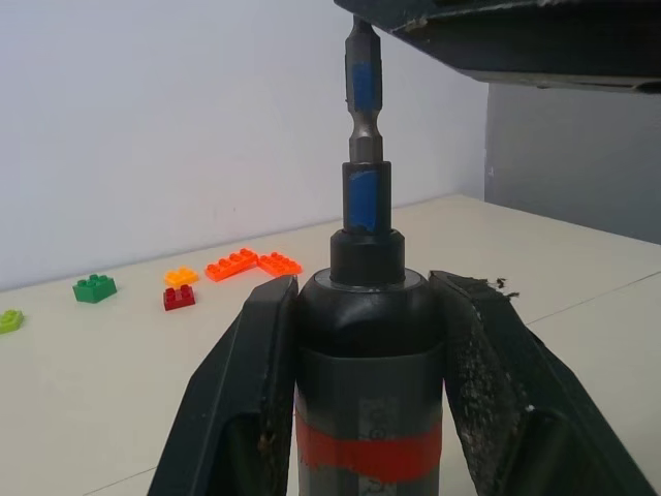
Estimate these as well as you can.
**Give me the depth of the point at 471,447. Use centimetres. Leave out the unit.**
7.4

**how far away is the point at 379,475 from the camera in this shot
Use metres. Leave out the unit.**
0.084

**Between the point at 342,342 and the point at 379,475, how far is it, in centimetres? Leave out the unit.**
2.9

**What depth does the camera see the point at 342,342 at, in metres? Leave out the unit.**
0.082

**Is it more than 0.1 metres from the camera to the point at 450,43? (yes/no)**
no

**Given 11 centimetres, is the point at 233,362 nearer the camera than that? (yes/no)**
yes

